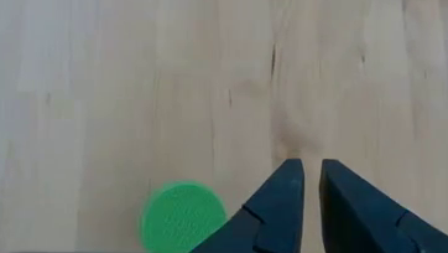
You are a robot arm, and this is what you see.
L/R offset to the green cap seen at x=181, y=218 - 0.060 m left
the green cap seen at x=181, y=218 depth (from camera) - 0.212 m
